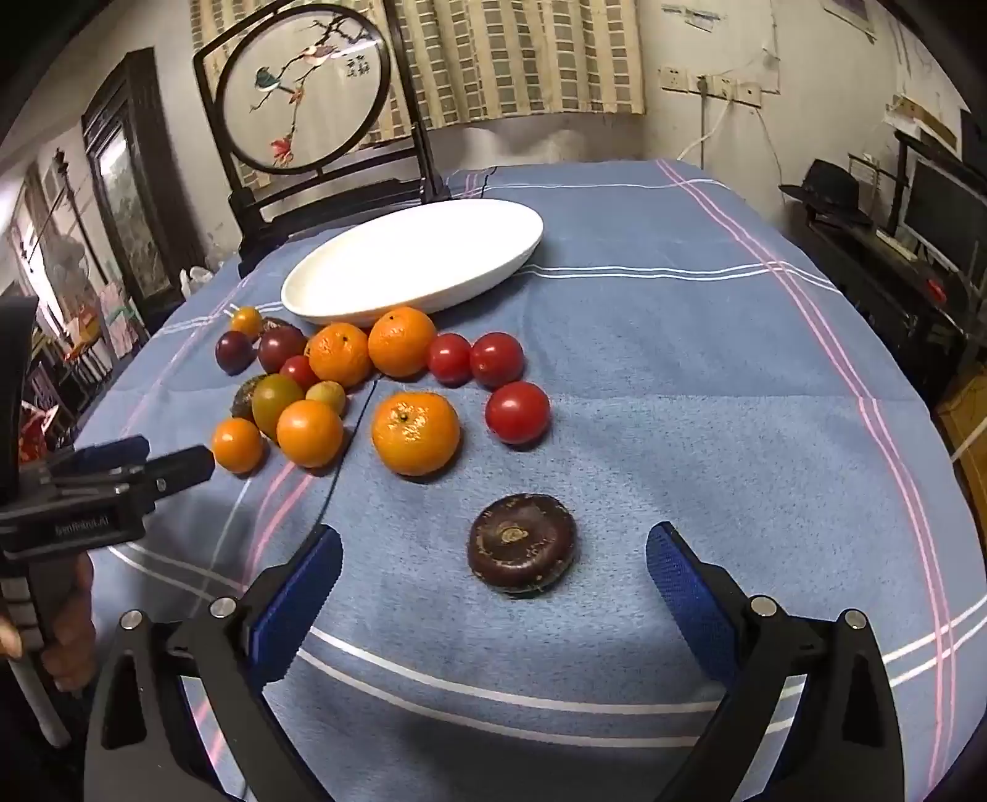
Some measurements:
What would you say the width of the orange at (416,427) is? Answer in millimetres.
~42 mm
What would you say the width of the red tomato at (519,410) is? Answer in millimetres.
~30 mm
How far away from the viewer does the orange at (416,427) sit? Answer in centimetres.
~16.8 cm
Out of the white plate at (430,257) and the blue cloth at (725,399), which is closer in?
the blue cloth
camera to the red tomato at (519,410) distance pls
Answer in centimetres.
~17.3 cm
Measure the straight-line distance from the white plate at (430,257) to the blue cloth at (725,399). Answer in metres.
~0.302 m
